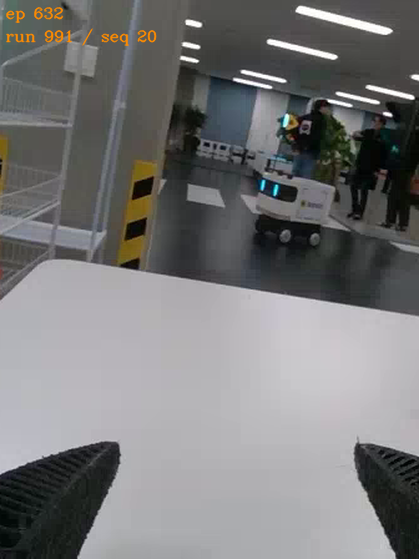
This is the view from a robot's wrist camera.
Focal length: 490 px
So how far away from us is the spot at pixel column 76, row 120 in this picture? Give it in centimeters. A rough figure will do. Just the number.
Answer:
207
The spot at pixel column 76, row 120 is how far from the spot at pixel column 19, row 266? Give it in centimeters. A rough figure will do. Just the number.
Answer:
69
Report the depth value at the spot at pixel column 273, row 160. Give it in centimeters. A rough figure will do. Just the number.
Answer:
981
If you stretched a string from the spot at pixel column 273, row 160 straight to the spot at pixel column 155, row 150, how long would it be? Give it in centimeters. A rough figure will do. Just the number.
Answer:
807
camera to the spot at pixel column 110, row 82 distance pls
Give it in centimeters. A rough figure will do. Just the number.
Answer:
202
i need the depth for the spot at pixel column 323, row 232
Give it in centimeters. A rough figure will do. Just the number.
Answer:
630
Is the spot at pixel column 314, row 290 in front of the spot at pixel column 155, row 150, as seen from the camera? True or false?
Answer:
false
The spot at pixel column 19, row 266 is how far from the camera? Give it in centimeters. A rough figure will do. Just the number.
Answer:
222
